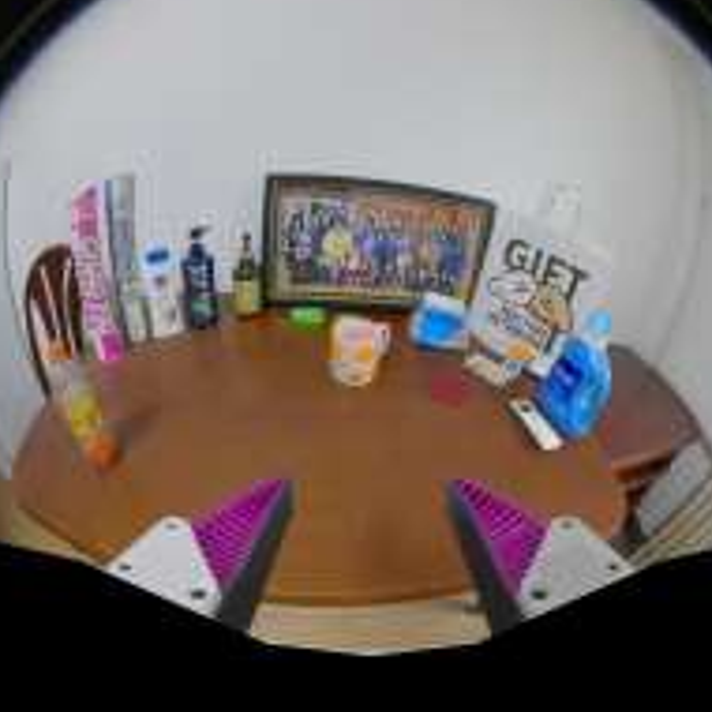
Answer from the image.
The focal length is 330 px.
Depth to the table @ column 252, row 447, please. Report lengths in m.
0.479
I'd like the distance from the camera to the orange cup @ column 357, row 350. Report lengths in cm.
58.4
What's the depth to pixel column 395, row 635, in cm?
92.8
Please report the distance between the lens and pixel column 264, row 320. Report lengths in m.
0.807
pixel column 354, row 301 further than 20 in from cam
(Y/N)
Y
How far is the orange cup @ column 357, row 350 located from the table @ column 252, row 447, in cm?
24.7
